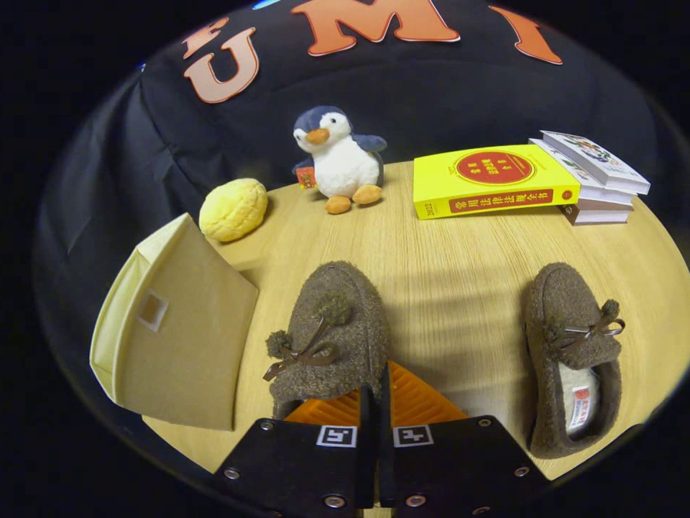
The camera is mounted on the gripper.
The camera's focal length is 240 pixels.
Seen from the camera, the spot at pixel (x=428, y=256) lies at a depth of 298 mm.
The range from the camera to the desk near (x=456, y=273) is 264 mm.
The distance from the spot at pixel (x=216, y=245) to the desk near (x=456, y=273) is 539 mm.
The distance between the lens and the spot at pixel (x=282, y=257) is 403 mm.
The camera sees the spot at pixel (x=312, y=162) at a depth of 414 mm.
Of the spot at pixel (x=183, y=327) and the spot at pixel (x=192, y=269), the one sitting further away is the spot at pixel (x=192, y=269).
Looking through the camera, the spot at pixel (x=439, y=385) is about 185 mm away.
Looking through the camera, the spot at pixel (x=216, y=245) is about 535 mm away.
